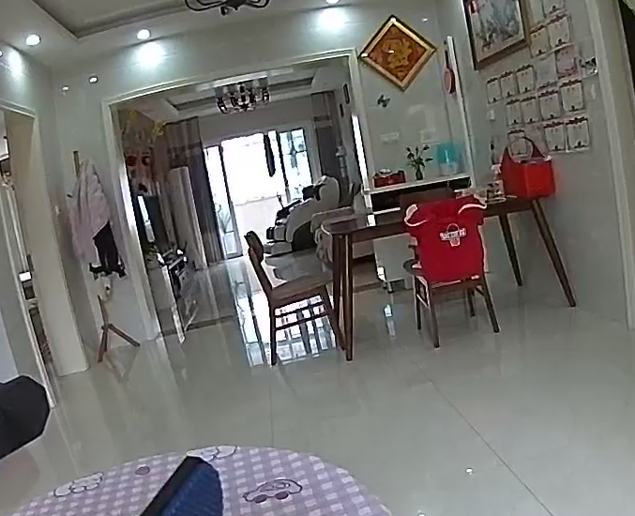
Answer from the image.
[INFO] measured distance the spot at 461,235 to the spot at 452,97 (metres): 2.11
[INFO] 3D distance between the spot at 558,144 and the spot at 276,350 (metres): 2.17
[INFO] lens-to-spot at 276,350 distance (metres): 3.69
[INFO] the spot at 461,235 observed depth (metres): 3.07
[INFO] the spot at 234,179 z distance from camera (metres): 5.57
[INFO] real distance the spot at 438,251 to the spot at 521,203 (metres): 0.70
